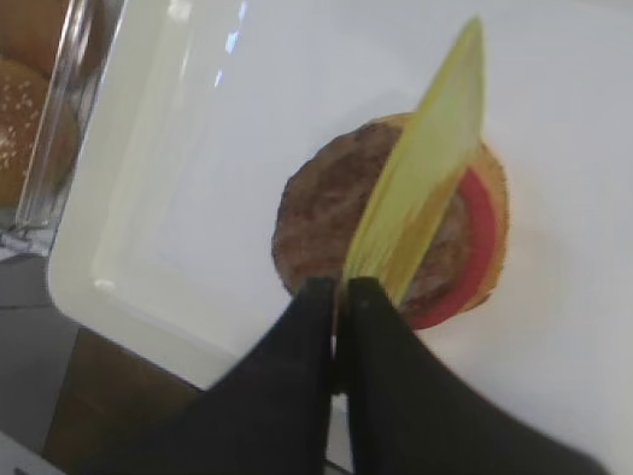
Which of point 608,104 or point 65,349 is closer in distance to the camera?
point 608,104

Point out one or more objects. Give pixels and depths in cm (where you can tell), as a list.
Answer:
- floppy yellow cheese slice (427, 177)
- metallic-rimmed cream tray (136, 171): 36.1 cm
- sesame buns (3, 124): 35.1 cm

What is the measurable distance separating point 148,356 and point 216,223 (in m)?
0.078

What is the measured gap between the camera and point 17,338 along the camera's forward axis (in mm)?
1507

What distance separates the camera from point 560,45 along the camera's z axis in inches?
9.80

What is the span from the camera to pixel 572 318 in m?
0.241

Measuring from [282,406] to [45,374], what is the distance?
66.28 inches

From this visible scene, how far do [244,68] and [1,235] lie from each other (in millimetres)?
169

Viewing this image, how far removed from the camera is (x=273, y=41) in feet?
1.049

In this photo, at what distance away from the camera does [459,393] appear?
2.95 inches

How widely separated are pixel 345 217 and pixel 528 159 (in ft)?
0.276

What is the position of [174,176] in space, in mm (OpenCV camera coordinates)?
(-83, -36, 347)

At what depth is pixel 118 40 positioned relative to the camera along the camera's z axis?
340 mm

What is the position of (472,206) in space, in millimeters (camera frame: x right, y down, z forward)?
(62, -12, 231)

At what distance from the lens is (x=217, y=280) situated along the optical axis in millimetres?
327

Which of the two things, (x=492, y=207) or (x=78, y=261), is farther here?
(x=78, y=261)

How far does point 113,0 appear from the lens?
0.372 metres

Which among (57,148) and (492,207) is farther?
(57,148)
